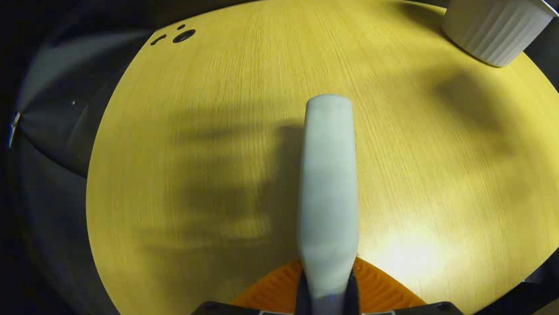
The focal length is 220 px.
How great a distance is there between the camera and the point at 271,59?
0.224 m

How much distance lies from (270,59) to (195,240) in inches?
8.81

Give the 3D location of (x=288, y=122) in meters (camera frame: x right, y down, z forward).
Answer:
(0.007, -0.035, 0.189)

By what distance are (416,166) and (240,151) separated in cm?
15.5

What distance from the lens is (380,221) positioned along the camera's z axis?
0.477 ft

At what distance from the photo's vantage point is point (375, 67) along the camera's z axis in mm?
202

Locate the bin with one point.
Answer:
(495,17)

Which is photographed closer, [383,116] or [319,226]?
[319,226]

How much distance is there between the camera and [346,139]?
0.119 meters

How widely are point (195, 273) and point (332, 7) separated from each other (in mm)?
442

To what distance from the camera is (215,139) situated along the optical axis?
0.641 ft

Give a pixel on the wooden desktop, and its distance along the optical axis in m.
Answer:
[197,118], 0.208 m

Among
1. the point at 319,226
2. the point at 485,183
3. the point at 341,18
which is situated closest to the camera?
the point at 319,226

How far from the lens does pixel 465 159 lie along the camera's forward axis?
15.0cm

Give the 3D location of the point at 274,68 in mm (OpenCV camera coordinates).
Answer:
(-10, -111, 218)

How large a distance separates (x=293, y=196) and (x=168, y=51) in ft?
1.074

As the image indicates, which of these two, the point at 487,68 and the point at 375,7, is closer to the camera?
the point at 487,68

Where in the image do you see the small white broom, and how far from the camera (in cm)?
(328, 185), 10.6 cm

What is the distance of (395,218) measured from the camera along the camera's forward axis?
0.144 metres

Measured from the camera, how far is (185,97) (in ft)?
0.732
